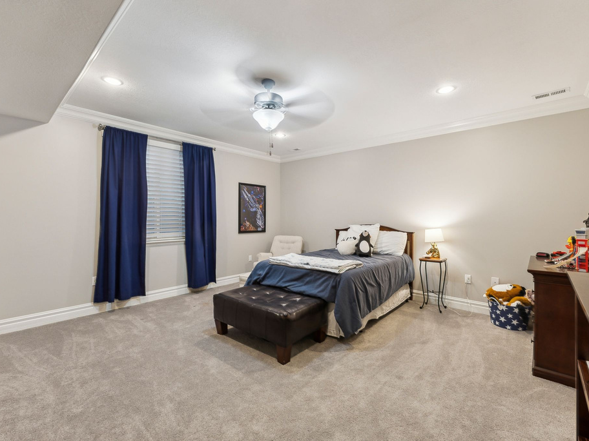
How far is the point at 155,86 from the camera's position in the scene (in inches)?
109

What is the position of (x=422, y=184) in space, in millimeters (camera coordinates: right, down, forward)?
(1865, -532, 4045)

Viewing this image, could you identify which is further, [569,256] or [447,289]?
[447,289]

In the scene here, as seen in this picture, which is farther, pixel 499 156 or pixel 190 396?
pixel 499 156

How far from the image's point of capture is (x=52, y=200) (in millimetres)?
3300

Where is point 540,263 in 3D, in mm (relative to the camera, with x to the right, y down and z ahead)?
(2124, 371, 2370)

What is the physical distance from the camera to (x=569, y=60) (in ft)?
7.25

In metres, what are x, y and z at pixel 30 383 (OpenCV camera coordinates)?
(-1.93, 1.19, 2.10)

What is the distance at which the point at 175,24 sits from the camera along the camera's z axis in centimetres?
188

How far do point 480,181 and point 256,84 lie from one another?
2.99 m

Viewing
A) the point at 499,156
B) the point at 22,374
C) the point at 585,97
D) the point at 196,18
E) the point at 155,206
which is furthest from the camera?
the point at 155,206

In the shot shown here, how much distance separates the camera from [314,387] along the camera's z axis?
2.01m

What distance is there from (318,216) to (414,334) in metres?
2.84

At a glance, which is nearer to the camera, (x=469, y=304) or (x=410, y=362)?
(x=410, y=362)

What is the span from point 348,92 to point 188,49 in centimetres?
153

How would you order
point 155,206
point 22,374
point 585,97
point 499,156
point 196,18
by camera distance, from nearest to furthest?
point 196,18 < point 22,374 < point 585,97 < point 499,156 < point 155,206

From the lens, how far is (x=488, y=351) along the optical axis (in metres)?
2.49

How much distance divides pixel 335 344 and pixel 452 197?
2.55m

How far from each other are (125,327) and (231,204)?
254cm

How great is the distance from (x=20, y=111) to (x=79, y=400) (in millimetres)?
2832

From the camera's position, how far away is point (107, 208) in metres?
3.61

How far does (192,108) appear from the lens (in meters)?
3.32

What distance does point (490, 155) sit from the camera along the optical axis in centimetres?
347
